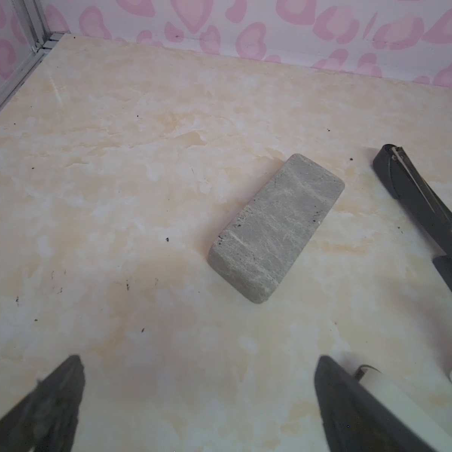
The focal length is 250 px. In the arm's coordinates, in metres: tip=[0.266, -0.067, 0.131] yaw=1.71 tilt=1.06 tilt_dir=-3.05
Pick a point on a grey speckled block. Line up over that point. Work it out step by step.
Grey speckled block: pixel (255, 251)
Going straight down, the gripper lands at: (180, 391)
Offset right in the picture ≈ 0.061 m
Offset up in the picture ≈ 0.095 m
Picture right, in the arm's axes = (cos(yaw), sin(yaw)) = (cos(1.71), sin(1.71)) = (-0.139, 0.990)
Picture up, in the arm's axes = (-sin(yaw), cos(yaw)) = (-0.990, -0.139)
Move = offset right * picture right + offset up * picture up = 0.061 * (-0.139, 0.990) + 0.095 * (-0.990, -0.139) = (-0.103, 0.047) m
Goal = tip + move = (0.266, -0.067) + (-0.103, 0.047) = (0.163, -0.020) m
Distance to move = sqrt((-0.103)^2 + 0.047^2) = 0.113 m
Lined up before moving (within 0.02 m)? 0.113 >= 0.02, so no
